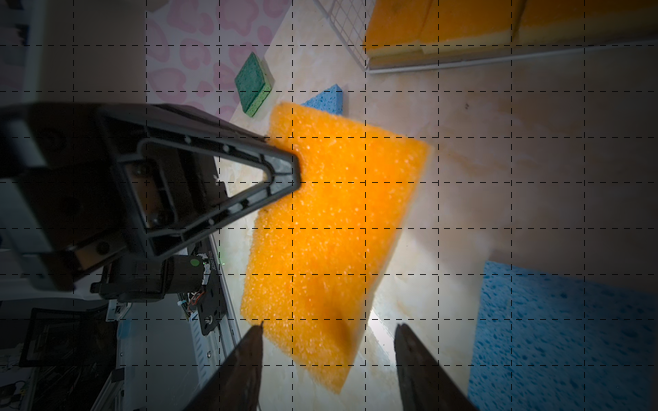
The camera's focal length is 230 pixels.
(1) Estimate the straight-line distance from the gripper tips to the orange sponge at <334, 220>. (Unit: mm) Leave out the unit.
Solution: 45
